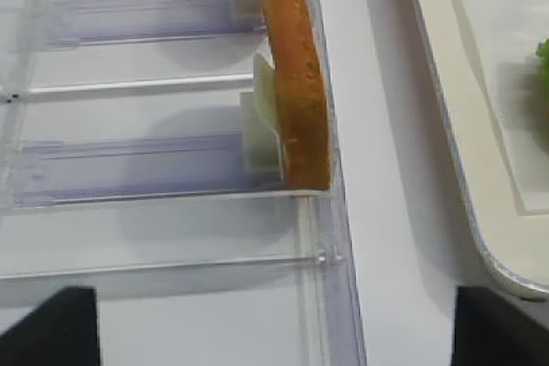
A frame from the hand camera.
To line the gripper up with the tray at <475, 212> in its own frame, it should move 9.4 centimetres right and 5.5 centimetres down.
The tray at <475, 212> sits 20.7 centimetres from the gripper's fingertips.
